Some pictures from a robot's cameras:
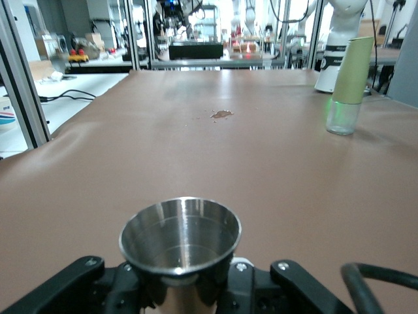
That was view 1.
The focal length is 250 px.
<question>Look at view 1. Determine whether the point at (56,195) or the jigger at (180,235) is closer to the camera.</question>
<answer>jigger at (180,235)</answer>
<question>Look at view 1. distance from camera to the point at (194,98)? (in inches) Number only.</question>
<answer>40.4</answer>
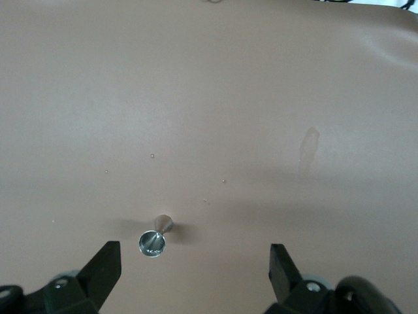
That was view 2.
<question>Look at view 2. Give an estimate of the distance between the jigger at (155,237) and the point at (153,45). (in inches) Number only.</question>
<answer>15.6</answer>
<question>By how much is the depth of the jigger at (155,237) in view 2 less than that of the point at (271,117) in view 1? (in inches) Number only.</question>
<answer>13.5</answer>
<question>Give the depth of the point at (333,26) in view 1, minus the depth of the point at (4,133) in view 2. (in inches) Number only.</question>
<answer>18.7</answer>
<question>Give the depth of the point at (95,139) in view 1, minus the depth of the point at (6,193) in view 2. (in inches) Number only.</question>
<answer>4.0</answer>
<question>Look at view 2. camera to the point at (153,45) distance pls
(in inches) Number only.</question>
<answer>21.3</answer>
